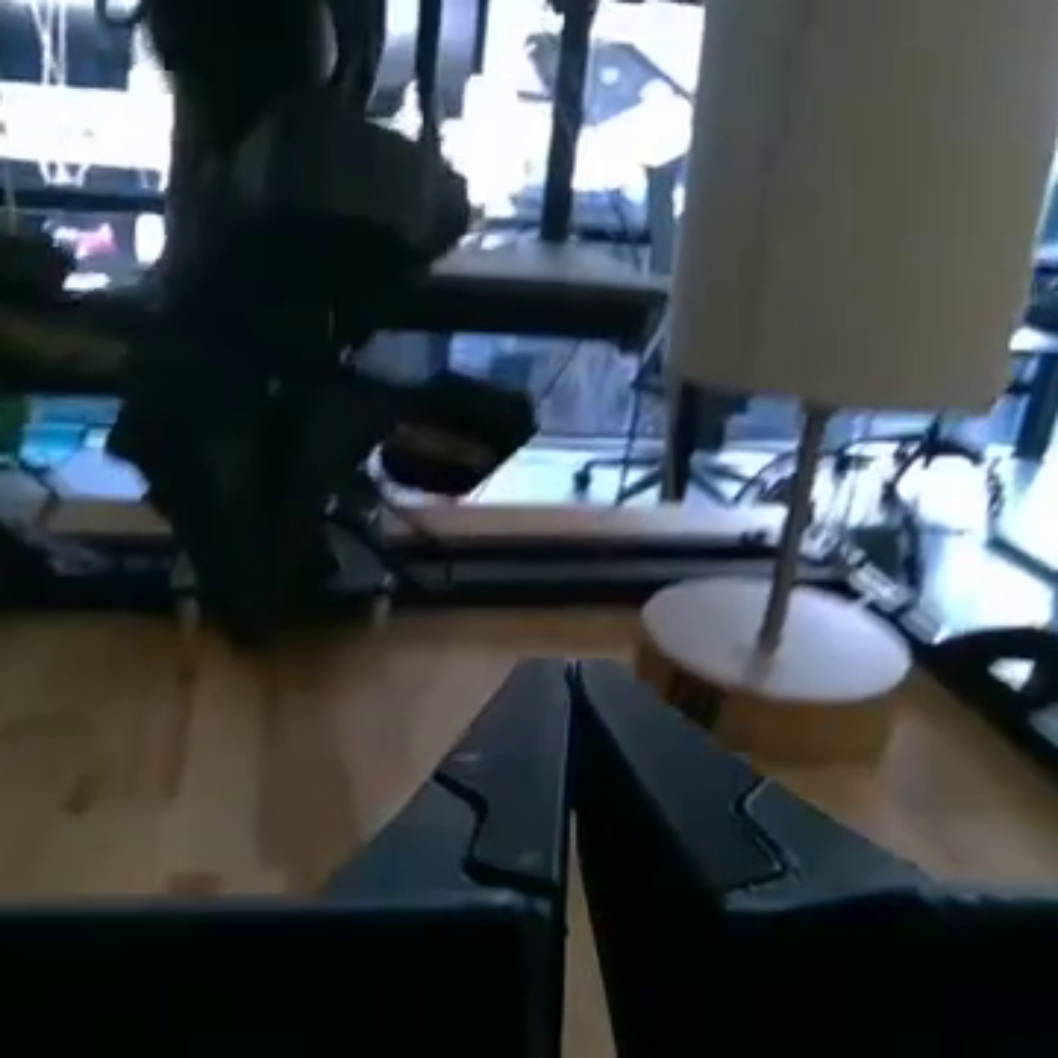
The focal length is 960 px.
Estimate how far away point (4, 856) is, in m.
0.355
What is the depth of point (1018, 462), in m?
3.997
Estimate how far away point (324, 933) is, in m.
0.035
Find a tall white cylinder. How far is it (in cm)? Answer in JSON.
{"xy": [868, 204], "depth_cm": 38.0}
